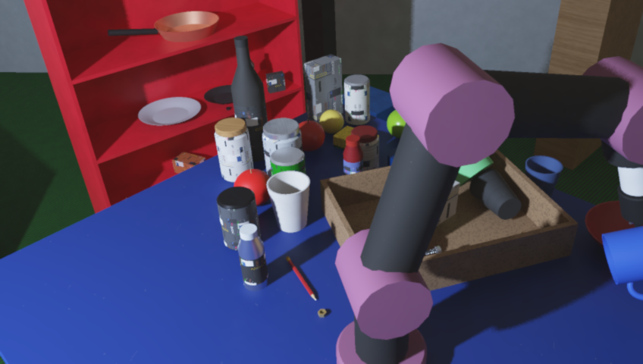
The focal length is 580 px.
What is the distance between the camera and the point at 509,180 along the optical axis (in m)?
1.228

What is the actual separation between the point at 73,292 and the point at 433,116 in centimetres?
78.6

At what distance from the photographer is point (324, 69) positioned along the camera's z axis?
147.9 cm

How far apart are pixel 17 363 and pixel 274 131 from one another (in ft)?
2.139

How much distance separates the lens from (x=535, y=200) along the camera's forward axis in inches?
45.08

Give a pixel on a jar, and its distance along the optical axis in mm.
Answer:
[233,147], 1292 mm

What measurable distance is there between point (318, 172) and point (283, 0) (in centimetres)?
117.6

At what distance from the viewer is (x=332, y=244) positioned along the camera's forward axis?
1.147 metres

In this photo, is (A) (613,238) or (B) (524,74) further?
(A) (613,238)

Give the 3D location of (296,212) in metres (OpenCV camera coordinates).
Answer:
(-0.049, 0.061, 1.153)

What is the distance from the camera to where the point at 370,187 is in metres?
1.239

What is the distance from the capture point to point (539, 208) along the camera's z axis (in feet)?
3.733

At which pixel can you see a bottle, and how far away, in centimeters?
(249, 98), 132.8 centimeters

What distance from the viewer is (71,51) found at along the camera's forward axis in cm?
207.4

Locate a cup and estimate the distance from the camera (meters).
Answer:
(495, 193), 1.156 meters

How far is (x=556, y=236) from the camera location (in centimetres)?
104.7

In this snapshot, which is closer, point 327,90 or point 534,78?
point 534,78

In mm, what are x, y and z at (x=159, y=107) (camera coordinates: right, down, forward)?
(-651, -300, 2329)

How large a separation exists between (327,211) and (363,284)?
44.7 cm

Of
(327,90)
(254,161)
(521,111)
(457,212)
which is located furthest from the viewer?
(327,90)
